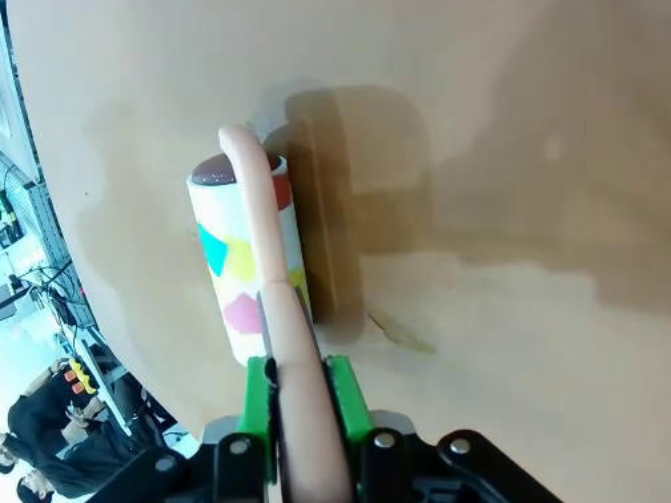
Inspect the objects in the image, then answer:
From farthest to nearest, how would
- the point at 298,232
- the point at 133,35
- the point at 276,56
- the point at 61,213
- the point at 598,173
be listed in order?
the point at 61,213
the point at 133,35
the point at 298,232
the point at 276,56
the point at 598,173

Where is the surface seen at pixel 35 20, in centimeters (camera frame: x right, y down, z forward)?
(-30.0, -24.1, 38.5)

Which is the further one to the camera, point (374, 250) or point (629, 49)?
point (374, 250)

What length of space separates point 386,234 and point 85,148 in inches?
13.51

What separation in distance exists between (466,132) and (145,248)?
319mm

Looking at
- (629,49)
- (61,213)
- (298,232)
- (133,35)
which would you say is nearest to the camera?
(629,49)

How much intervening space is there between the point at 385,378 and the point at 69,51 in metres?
0.361

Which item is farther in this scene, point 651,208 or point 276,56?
point 276,56

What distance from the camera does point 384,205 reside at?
18.2cm

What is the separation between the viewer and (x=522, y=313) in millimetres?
156

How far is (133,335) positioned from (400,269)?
0.469 m

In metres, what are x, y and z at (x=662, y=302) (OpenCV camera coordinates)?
(0.095, 0.013, 0.117)

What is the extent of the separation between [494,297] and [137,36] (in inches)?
9.70

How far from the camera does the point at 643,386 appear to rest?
129 millimetres

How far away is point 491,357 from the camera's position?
173 millimetres

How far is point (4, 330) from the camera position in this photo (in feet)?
9.142

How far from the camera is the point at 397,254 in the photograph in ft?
0.617

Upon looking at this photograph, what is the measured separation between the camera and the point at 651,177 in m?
0.108

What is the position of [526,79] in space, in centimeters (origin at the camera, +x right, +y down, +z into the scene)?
(5.4, -4.8, 12.3)

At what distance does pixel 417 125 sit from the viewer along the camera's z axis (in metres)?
0.156

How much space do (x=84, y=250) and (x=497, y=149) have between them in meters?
0.565

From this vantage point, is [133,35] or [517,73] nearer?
[517,73]

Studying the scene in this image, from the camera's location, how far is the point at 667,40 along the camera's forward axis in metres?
0.090
